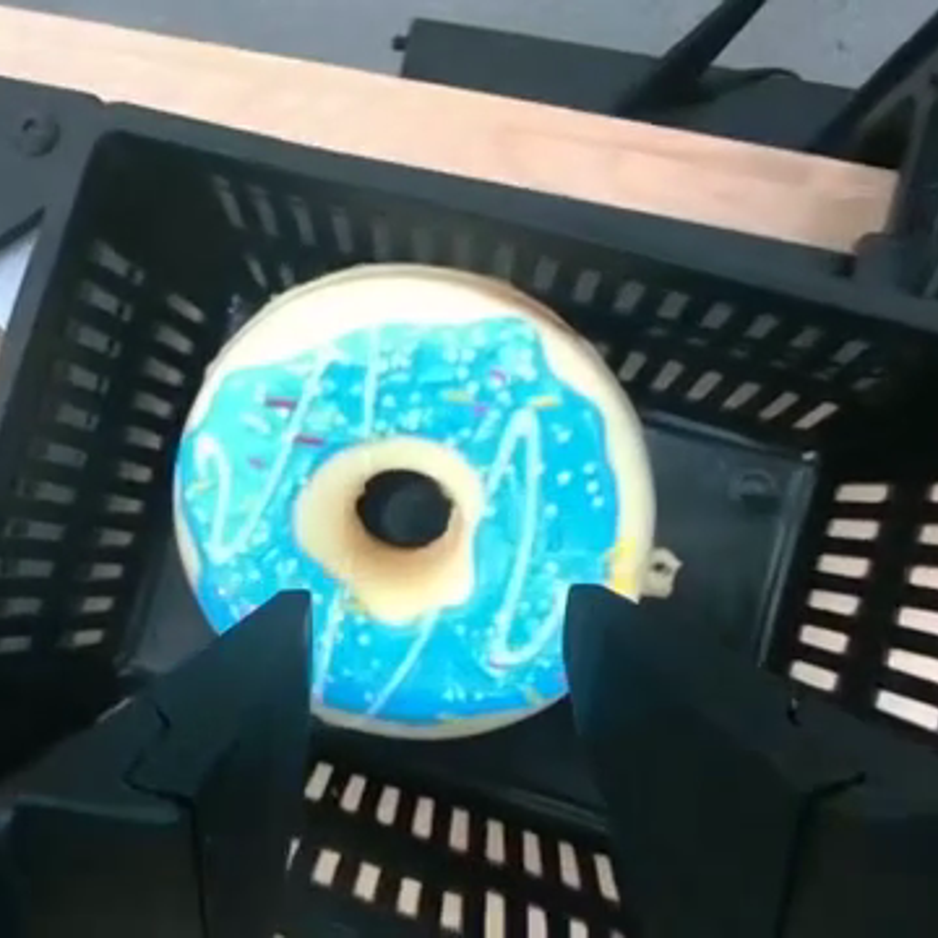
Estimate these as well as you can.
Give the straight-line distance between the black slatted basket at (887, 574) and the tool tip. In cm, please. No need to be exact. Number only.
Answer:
8
